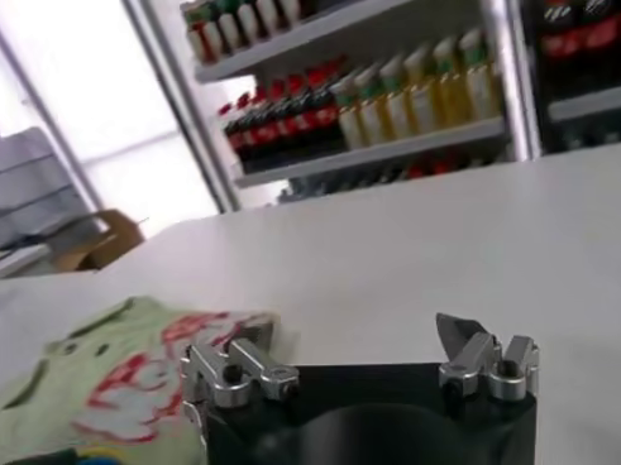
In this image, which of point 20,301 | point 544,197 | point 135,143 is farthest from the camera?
point 135,143

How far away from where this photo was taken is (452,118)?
1050 mm

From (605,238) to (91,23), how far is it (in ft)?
8.796

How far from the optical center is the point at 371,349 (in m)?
0.333

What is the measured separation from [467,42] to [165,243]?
809mm

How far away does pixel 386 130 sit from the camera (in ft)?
3.773

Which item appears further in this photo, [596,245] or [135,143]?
[135,143]

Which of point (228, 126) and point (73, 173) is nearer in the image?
point (228, 126)

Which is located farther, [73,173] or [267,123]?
[73,173]

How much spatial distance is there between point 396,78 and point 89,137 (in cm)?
234.6

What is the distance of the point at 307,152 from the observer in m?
1.307

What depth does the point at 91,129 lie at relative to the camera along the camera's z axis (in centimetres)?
272.7

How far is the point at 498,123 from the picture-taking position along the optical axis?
3.181 ft

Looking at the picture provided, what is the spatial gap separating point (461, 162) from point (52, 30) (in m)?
2.460

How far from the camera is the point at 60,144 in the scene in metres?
2.892

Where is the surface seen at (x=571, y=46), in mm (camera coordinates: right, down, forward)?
(562, -402, 856)

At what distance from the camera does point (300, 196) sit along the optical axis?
155.2 centimetres

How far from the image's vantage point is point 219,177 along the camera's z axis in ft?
7.729

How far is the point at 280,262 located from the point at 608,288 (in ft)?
1.195

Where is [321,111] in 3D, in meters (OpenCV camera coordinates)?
(0.036, -0.347, 1.213)

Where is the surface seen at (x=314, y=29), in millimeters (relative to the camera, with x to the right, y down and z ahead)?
(12, -530, 1100)

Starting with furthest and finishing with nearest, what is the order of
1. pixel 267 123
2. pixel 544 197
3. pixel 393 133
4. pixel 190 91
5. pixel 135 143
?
pixel 135 143 → pixel 190 91 → pixel 267 123 → pixel 393 133 → pixel 544 197

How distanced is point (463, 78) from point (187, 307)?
84.7cm
